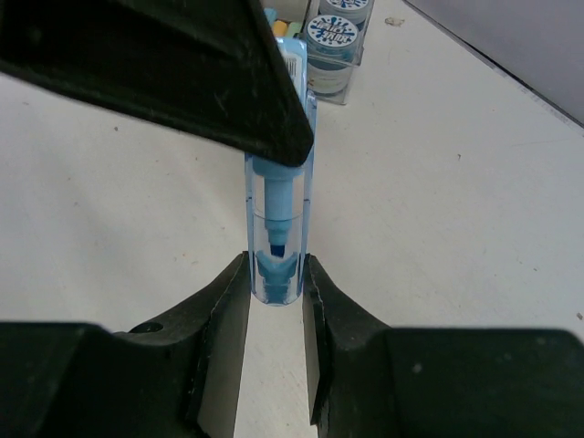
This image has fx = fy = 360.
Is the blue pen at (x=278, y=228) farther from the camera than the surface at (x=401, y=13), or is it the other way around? surface at (x=401, y=13)
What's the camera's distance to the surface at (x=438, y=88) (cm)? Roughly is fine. 48
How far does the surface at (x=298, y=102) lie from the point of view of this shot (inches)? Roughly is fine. 4
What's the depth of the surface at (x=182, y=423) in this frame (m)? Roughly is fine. 0.06
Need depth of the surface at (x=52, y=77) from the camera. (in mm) 77
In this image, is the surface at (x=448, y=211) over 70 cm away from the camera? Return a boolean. false
